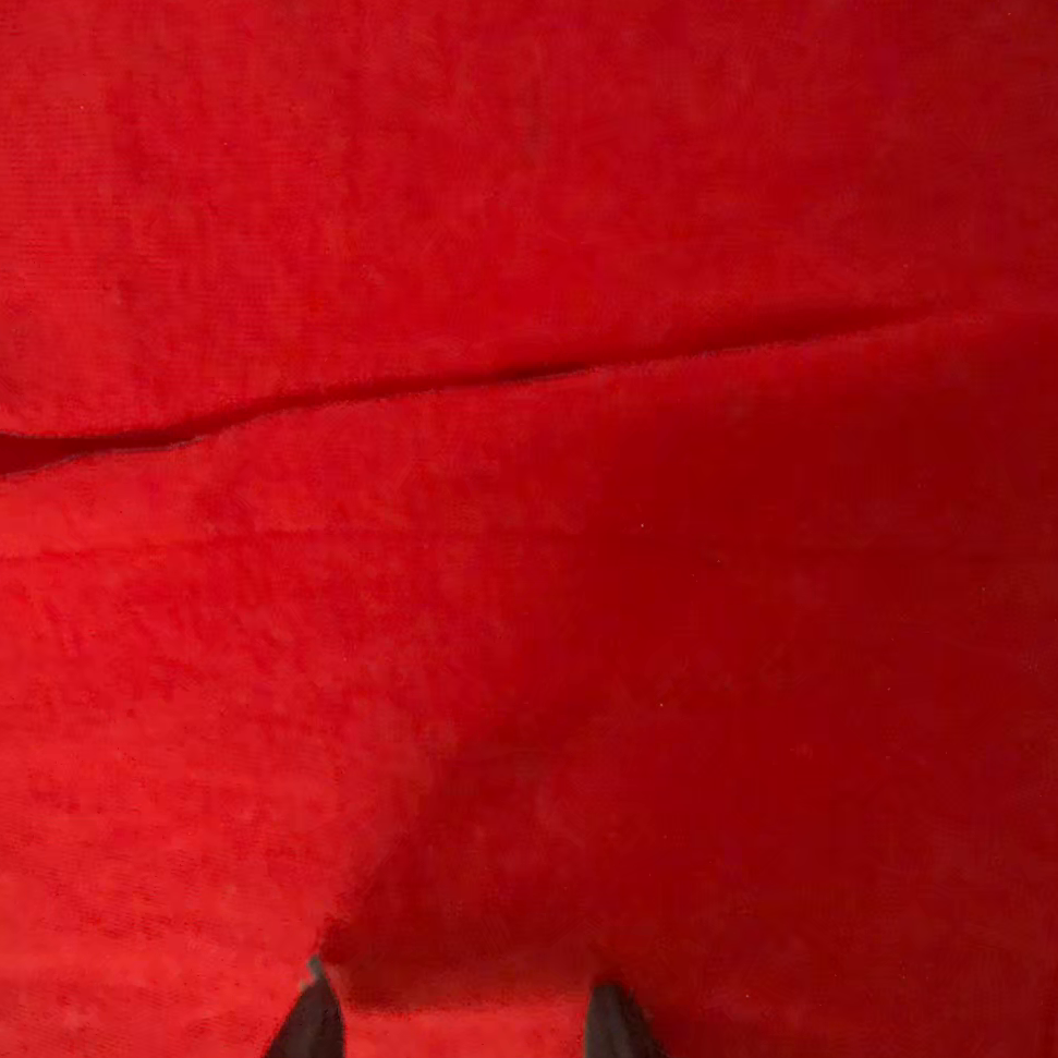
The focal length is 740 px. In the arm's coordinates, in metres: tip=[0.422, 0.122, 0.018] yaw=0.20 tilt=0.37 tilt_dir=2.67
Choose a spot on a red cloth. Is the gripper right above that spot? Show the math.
Red cloth: at (452, 622)
Where the gripper would land: (455, 999)
Offset right in the image ≈ 0.001 m
Offset up in the image ≈ 0.048 m
Image right, in the arm's axes = (cos(yaw), sin(yaw)) = (cos(0.20), sin(0.20)) = (0.980, 0.199)
Image up, in the arm's axes = (-sin(yaw), cos(yaw)) = (-0.199, 0.980)
Move = offset right × image right + offset up × image up = 0.001 × (0.980, 0.199) + 0.048 × (-0.199, 0.980) = (-0.009, 0.047) m
Goal = tip + move = (0.422, 0.122) + (-0.009, 0.047) = (0.413, 0.169) m
Distance to move = √((-0.009)² + 0.047²) = 0.048 m
Lined up (within 0.02 m)? 0.048 ≥ 0.02, so no
